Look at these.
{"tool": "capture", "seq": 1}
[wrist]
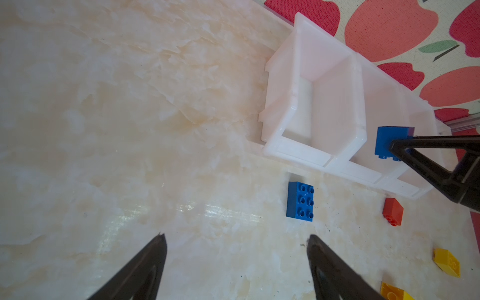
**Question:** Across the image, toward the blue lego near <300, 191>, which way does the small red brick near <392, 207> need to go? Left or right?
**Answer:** Left.

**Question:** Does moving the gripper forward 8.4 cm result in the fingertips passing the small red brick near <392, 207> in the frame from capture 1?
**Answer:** No.

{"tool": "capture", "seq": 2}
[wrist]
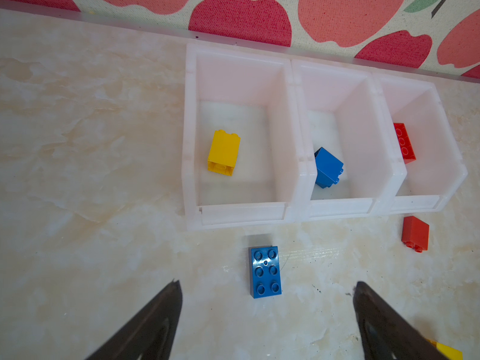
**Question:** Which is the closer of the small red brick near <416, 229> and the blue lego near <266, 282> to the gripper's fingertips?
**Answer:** The blue lego.

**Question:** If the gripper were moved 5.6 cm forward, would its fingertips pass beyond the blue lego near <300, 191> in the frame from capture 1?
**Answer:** No.

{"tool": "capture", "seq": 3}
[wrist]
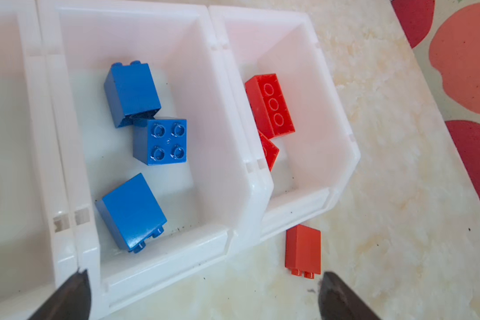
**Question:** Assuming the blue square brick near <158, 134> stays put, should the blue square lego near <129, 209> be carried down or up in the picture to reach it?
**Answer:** Up.

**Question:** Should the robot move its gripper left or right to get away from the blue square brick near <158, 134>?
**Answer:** Right.

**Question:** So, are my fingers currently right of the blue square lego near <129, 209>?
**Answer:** Yes.

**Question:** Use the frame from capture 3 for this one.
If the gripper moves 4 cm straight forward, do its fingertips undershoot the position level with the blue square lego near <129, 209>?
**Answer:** Yes.

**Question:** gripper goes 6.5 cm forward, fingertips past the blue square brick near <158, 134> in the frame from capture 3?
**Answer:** No.

